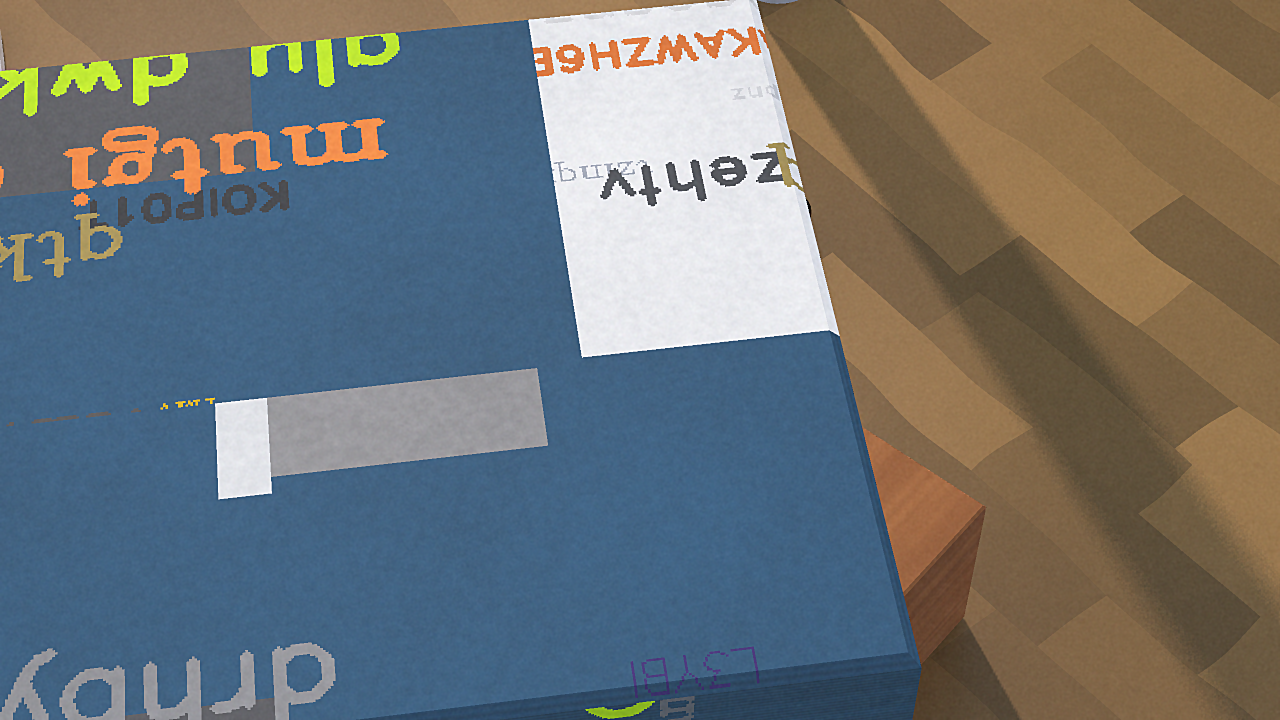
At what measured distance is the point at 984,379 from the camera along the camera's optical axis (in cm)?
36.2

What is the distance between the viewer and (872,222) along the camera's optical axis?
38.2cm

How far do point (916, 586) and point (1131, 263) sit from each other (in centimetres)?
9.3

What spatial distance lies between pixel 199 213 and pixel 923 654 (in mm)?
178

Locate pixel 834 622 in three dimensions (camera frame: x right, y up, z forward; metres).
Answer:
(0.013, -0.017, 0.152)

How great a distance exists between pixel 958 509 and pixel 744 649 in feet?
0.545

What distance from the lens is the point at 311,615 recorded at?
5.99 inches

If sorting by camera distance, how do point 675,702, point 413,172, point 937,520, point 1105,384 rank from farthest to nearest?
point 1105,384, point 937,520, point 413,172, point 675,702

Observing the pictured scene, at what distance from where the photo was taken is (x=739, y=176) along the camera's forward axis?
0.176 m

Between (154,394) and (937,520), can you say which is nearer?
(154,394)

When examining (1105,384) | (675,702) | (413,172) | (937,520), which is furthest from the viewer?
(1105,384)

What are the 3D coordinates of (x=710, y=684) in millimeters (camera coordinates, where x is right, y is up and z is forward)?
(4, -21, 149)

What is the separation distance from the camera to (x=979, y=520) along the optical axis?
12.37 inches

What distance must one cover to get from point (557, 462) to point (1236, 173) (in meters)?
0.254

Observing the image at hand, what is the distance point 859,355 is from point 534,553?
0.703 feet

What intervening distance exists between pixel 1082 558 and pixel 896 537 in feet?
0.145

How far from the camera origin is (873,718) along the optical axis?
15.5 centimetres

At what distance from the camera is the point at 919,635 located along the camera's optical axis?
321 mm

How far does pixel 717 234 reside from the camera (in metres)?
0.172

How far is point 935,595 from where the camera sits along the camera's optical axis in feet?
1.039

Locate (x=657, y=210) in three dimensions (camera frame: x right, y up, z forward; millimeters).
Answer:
(1, 11, 174)

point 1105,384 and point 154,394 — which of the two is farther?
point 1105,384
